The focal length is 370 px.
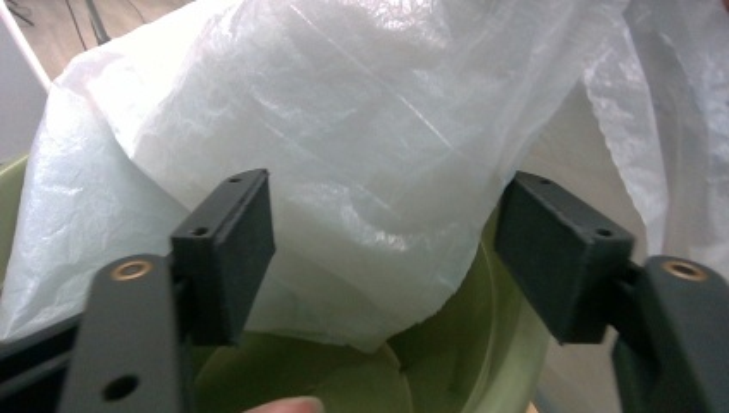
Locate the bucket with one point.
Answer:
(482, 345)

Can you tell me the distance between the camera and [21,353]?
5.9cm

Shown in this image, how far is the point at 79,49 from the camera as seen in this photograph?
2.536m

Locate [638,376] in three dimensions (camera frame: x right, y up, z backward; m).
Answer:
(0.049, -0.030, -0.065)

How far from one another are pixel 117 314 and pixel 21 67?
1.809m

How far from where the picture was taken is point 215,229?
2.83 inches

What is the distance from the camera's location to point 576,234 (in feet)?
0.253

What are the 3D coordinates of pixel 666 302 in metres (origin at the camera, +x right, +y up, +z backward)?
(0.050, -0.016, -0.061)

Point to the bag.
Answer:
(344, 129)

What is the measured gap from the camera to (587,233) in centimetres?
7.5

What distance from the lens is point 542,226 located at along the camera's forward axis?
8.8cm

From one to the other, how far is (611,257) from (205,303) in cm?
8.1

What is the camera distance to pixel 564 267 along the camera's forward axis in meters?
0.081

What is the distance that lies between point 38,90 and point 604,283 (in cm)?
188.2

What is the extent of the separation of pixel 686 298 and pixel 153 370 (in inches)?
3.29

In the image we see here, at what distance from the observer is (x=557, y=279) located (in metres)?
0.083
